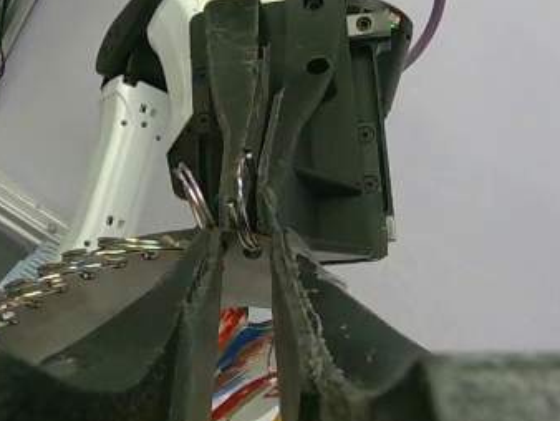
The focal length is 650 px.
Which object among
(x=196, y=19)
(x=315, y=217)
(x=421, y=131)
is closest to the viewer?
(x=315, y=217)

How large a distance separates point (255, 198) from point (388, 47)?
0.389 feet

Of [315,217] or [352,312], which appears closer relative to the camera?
[352,312]

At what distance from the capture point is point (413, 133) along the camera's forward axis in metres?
0.767

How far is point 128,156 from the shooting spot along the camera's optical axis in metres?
0.545

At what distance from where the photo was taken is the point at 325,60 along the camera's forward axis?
213 millimetres

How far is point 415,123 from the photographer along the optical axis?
2.500ft

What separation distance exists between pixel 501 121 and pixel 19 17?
1.871 ft

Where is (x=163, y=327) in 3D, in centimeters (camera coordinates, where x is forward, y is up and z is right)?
(8.9, -1.6, -1.6)

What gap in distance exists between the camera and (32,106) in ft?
2.555

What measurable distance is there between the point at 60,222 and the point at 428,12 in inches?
20.50

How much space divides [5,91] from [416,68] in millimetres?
494

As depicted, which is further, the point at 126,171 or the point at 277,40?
the point at 126,171

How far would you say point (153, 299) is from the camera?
0.101 m

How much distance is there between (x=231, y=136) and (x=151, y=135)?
1.279ft

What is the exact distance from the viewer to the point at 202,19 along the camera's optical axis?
0.238 meters

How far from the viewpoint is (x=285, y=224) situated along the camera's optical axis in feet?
0.554

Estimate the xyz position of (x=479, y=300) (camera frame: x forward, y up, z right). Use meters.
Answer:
(0.851, -0.114, 0.254)

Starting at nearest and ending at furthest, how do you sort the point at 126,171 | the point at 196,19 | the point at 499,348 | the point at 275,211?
the point at 275,211 < the point at 196,19 < the point at 126,171 < the point at 499,348

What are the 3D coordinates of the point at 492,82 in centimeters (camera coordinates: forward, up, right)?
(73.6, 14.6, 24.1)

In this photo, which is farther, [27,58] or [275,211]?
[27,58]

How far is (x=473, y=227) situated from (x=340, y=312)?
2.460 feet

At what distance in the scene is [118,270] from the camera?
0.152m
